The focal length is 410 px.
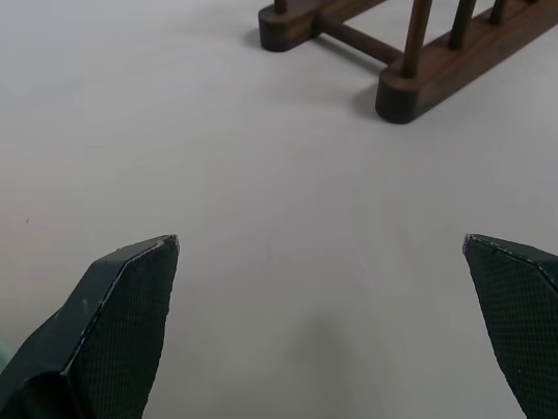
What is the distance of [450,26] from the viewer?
259 mm

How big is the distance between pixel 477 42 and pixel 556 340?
0.632 ft

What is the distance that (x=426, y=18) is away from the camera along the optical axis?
174 millimetres

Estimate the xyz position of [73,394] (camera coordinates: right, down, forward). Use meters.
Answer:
(-0.029, 0.026, 0.057)

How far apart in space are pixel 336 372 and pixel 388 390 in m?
0.015

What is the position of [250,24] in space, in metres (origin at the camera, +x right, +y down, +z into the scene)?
(-0.018, -0.123, 0.273)

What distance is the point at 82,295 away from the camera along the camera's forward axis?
68mm

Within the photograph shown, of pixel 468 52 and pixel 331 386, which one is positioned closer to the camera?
pixel 331 386

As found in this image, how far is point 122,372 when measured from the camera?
0.224ft

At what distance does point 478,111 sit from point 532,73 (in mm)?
52

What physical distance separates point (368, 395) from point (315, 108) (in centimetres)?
14.4

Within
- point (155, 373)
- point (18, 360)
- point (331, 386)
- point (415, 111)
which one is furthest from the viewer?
point (415, 111)

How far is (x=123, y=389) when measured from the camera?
0.068m

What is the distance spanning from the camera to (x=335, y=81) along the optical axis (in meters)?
0.227

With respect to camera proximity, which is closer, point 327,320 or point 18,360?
point 18,360

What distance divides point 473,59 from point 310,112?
8.8 cm

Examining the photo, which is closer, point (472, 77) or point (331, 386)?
point (331, 386)

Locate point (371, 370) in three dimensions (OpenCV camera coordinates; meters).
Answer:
(0.027, 0.047, 0.118)

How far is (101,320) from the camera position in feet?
0.210

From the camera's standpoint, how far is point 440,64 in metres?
0.202

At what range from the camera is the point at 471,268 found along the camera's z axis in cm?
10.0

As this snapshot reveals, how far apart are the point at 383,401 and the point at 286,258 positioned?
5.8cm

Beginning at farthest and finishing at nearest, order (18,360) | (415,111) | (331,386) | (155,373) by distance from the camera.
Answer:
(415,111) > (331,386) > (155,373) > (18,360)
